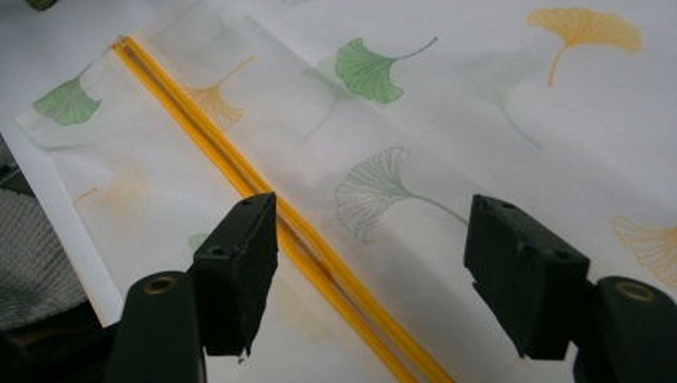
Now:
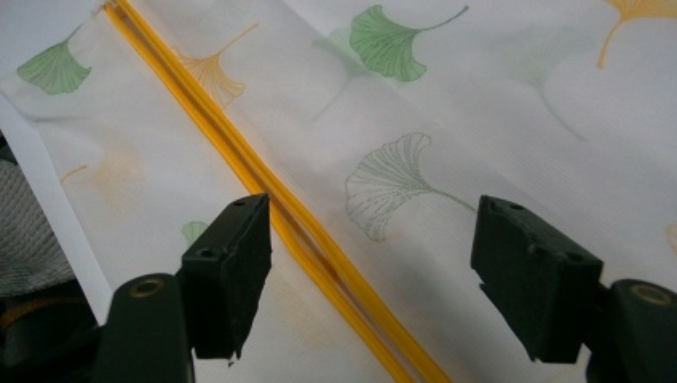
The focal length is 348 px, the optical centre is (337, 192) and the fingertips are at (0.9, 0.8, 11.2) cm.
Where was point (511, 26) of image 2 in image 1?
[475, 53]
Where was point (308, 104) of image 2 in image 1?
[300, 125]
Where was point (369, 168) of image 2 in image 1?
[356, 179]
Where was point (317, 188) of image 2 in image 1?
[310, 199]
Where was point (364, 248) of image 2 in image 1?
[354, 249]
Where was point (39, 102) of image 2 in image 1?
[52, 133]
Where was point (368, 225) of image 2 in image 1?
[356, 229]
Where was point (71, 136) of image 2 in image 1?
[82, 162]
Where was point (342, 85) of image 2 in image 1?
[330, 108]
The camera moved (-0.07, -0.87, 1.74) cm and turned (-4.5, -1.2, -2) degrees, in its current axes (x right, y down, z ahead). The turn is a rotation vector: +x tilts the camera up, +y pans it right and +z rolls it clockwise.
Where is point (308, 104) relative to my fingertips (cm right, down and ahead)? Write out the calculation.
Match in image 1: (300, 125)
Lens distortion: small
Corrected for the turn = (300, 125) rotated by (4.5, 1.2, 2) degrees = (310, 95)
Shift in y = 95 − 104 = -9 px, too small to triangulate
Depth ≈ 16.6 cm
Right of the camera = (x − centre x) × depth ÷ focal length = (308 − 337) × 16.6 ÷ 348 = -1.4 cm
Down from the camera = (y − centre y) × depth ÷ focal length = (104 − 192) × 16.6 ÷ 348 = -4.2 cm
From the fingertips = (right, down, depth) − fingertips = (-1.4, -4.2, 16.6) − (0.9, 0.8, 11.2) = (-2.3, -5.0, 5.4) cm
Between the fingers? no
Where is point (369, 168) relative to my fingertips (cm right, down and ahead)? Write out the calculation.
Match in image 1: (356, 179)
Lens distortion: small
Corrected for the turn = (356, 179) rotated by (4.5, 1.2, 2) degrees = (364, 152)
Shift in y = 152 − 168 = -16 px
Pixels from centre = 152 − 192 = -40 px
Depth = (focal length × move down − pixels from centre × move ahead) ÷ shift = (348 × (-0.87) − (-40) × 1.74) ÷ (-16) = (-302.76 − (-69.6)) ÷ (-16) = -233.16 ÷ (-16) = 14.6 cm
Right of the camera = (x − centre x) × depth ÷ focal length = (369 − 337) × 14.6 ÷ 348 = 1.3 cm
Down from the camera = (y − centre y) × depth ÷ focal length = (168 − 192) × 14.6 ÷ 348 = -1.0 cm
From the fingertips = (right, down, depth) − fingertips = (1.3, -1.0, 14.6) − (0.9, 0.8, 11.2) = (0.4, -1.8, 3.4) cm
Between the fingers? no
